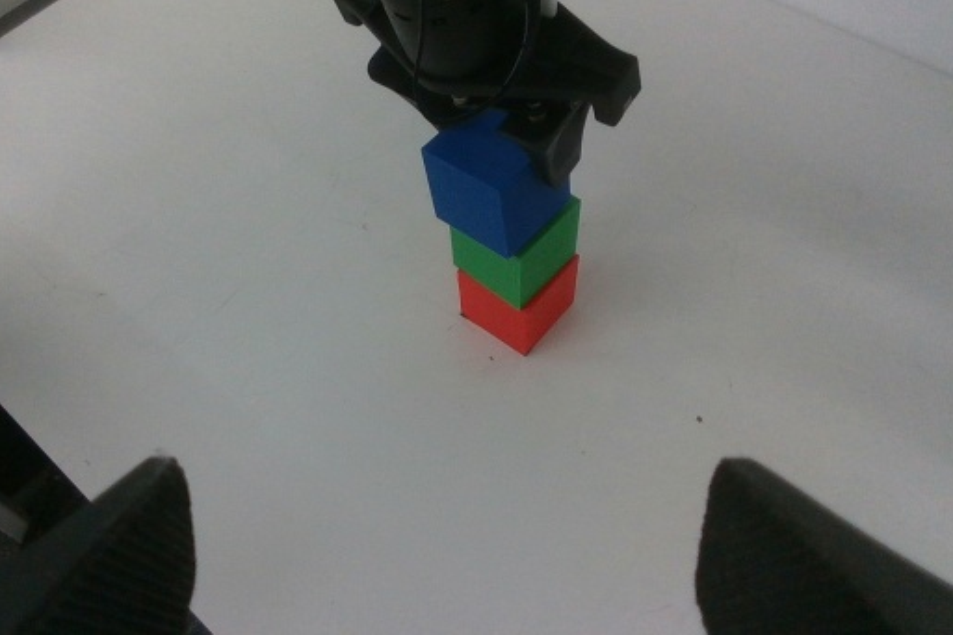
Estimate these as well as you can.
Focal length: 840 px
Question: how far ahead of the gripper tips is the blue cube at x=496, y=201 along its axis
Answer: 27.1 centimeters ahead.

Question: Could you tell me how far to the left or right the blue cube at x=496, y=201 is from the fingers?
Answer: Maybe 3.8 centimeters right.

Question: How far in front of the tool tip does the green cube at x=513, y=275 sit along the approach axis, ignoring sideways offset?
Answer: 31.7 centimeters.

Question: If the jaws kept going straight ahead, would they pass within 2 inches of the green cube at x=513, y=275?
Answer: No

